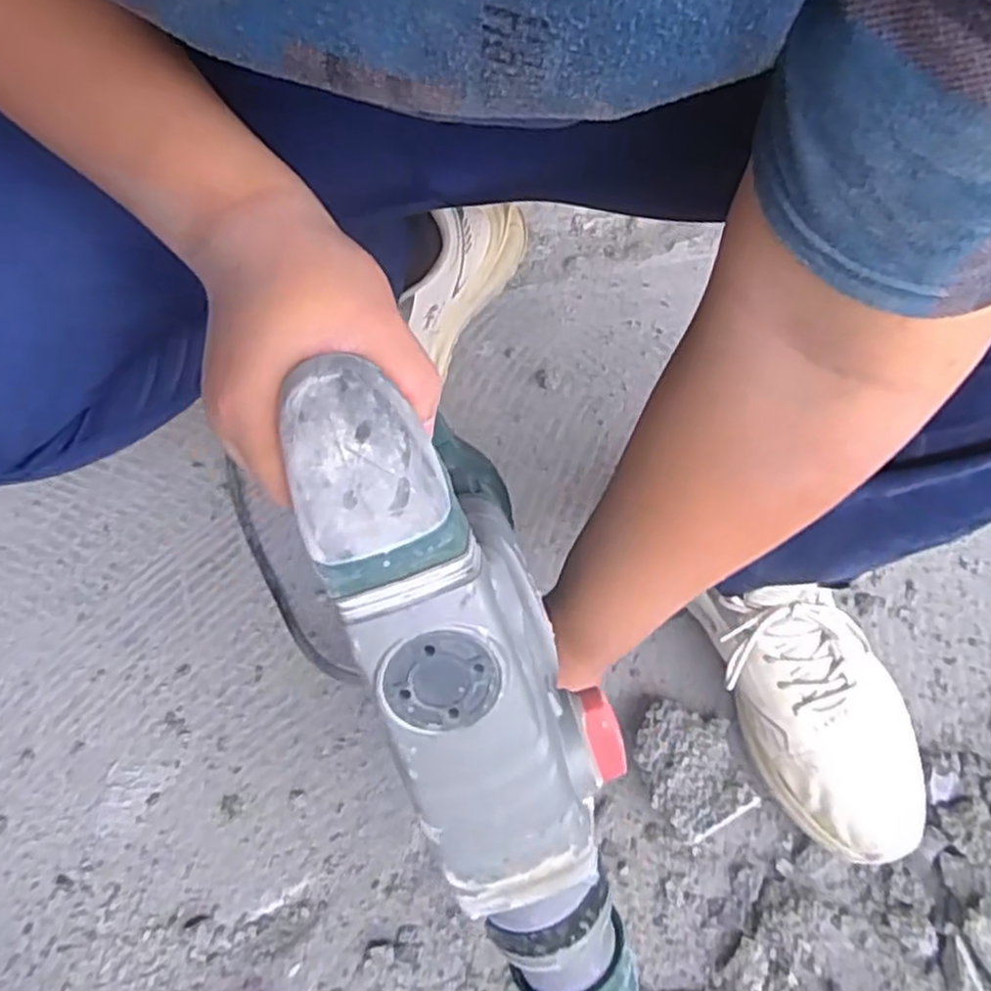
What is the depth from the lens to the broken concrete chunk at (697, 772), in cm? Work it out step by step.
Edge pixels: (655, 699), (721, 830)
Physical size across the line of sight ≈ 10.2 cm
Apparent size = √((721 - 655)² + (830 - 699)²) = 147 px
Focal length ≈ 760 px
Depth = focal length · physical size / apparent size = 760 · 10.2 / 147 = 52.7 cm
